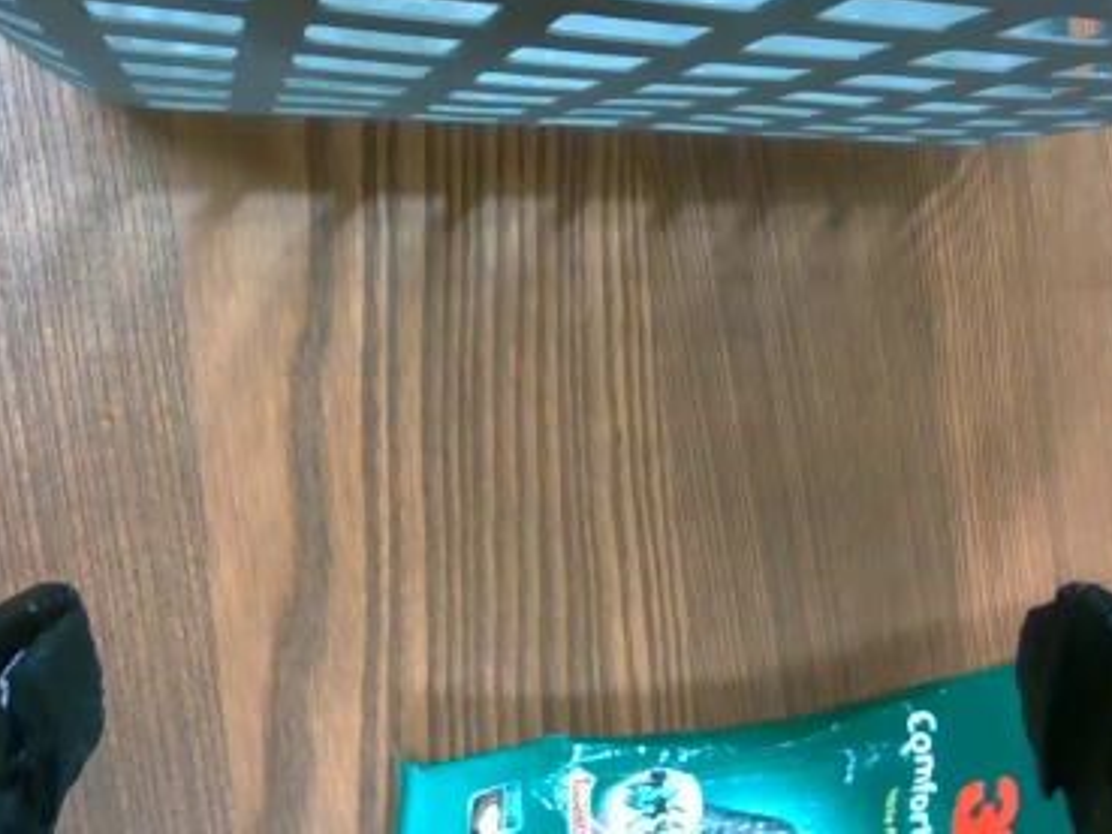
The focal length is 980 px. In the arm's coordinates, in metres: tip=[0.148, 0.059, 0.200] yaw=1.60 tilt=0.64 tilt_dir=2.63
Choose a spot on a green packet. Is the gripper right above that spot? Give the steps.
Green packet: pixel (908, 763)
Where the gripper would land: (308, 458)
Gap right in the image ≈ 0.208 m
Gap up in the image ≈ -0.109 m
Image right, in the arm's axes = (cos(yaw), sin(yaw)) = (cos(1.60), sin(1.60)) = (-0.029, 1.000)
Image up, in the arm's axes = (-sin(yaw), cos(yaw)) = (-1.000, -0.029)
Move = gap right * image right + gap up * image up = 0.208 * (-0.029, 1.000) + (-0.109) * (-1.000, -0.029) = (0.103, 0.211) m
Goal = tip + move = (0.148, 0.059) + (0.103, 0.211) = (0.251, 0.270) m
Length of the move = sqrt(0.103^2 + 0.211^2) = 0.235 m
Lined up (within 0.02 m)? 0.235 >= 0.02, so no
